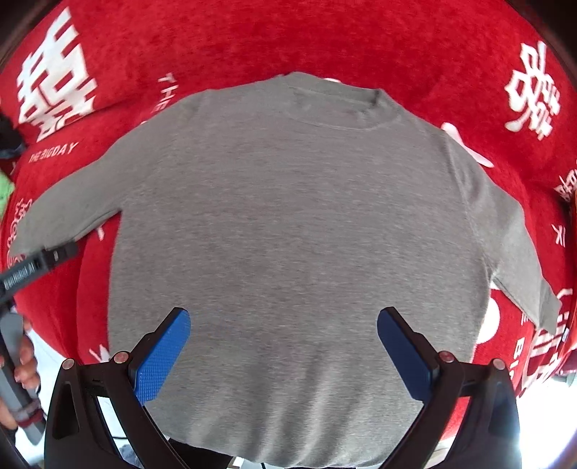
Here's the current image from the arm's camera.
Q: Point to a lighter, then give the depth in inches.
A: No lighter visible.
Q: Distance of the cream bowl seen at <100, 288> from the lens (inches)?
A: Not in the image.
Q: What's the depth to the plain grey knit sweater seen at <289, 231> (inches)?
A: Approx. 7.4 inches.
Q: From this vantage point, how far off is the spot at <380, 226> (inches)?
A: Approx. 7.4 inches.
